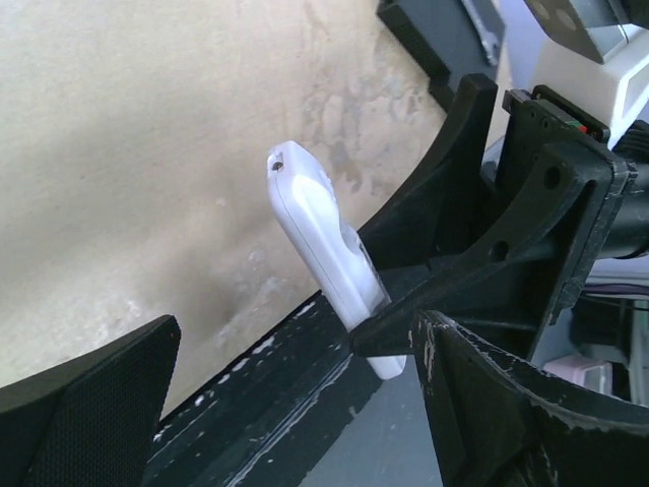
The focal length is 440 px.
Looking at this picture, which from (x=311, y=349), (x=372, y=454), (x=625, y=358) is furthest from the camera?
(x=625, y=358)

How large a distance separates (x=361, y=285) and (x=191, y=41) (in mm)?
190

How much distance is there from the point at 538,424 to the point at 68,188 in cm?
23.0

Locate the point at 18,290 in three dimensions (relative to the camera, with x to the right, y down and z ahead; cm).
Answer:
(-14.5, 2.2, 20.4)

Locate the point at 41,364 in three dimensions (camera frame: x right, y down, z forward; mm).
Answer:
(-139, 59, 211)

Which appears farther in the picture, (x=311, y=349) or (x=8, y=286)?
(x=311, y=349)

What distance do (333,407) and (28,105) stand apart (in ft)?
0.933

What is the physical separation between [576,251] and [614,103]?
0.177ft

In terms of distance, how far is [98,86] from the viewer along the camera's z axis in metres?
0.229

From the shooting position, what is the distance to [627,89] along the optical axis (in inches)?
5.96

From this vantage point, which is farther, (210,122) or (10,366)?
(210,122)

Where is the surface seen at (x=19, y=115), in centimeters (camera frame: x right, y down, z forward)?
(-14.4, -6.1, 20.5)

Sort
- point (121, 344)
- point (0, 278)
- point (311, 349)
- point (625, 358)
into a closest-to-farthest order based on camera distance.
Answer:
point (121, 344) < point (0, 278) < point (311, 349) < point (625, 358)

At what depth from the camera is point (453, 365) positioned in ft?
0.361

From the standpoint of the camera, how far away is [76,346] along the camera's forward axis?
0.729 feet

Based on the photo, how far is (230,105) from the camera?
0.945 feet

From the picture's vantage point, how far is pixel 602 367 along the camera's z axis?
2.415 feet

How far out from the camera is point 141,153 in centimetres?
24.6

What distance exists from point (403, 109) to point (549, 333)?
49.8cm

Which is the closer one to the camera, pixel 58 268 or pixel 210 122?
pixel 58 268

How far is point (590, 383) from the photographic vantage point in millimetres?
703

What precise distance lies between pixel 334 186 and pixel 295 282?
8.7cm

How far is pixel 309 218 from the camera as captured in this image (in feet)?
0.546
